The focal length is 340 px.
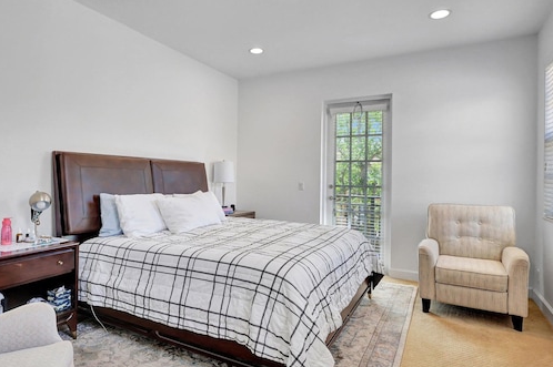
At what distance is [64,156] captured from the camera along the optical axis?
109 inches

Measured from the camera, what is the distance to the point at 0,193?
2361 millimetres

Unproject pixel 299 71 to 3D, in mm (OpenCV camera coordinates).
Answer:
(301, -1551, 4788)

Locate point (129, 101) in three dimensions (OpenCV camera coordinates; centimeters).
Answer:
(-152, -85, 342)

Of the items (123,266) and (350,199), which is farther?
(350,199)

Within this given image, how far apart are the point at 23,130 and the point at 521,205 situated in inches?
186

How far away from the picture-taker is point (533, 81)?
3731mm

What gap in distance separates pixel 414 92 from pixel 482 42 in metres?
0.79

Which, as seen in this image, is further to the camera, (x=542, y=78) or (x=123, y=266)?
(x=542, y=78)

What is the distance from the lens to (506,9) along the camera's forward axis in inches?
125

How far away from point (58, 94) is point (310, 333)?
272 cm

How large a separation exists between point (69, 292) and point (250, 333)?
154 cm

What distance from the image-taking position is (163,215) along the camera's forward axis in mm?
3081

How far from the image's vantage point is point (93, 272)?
8.11ft

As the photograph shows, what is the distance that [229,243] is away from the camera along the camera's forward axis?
98.2 inches

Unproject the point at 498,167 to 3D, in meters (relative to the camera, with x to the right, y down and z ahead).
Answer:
(2.35, -0.16, 3.85)

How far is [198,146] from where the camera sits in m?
4.43

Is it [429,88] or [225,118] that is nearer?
[429,88]

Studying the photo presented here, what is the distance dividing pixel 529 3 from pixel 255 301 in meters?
3.33

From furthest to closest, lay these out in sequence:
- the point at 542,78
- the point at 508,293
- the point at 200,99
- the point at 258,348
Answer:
the point at 200,99
the point at 542,78
the point at 508,293
the point at 258,348

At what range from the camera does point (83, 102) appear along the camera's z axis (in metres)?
2.97

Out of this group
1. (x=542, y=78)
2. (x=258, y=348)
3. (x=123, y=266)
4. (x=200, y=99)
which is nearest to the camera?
(x=258, y=348)

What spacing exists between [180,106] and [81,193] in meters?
1.71
